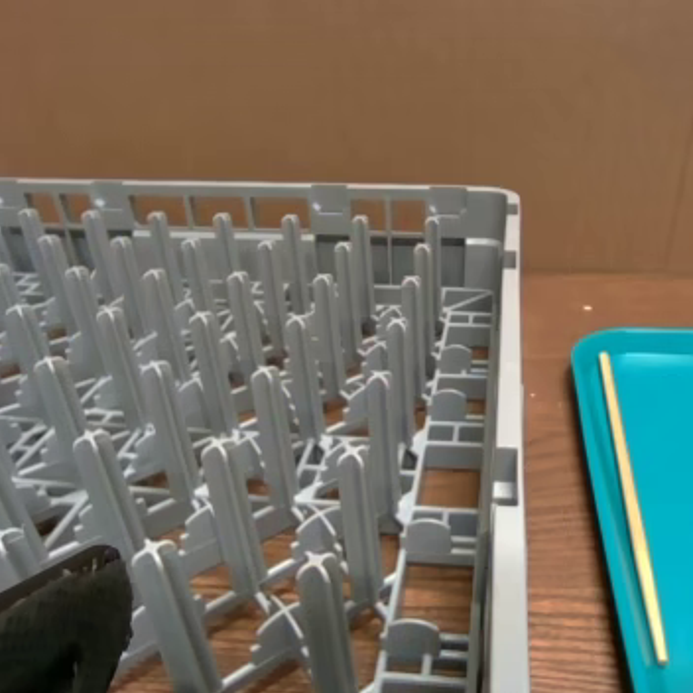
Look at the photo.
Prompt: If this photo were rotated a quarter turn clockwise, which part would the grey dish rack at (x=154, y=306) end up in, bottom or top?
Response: top

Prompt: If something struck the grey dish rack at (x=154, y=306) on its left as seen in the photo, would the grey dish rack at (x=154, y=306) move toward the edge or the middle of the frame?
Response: the middle

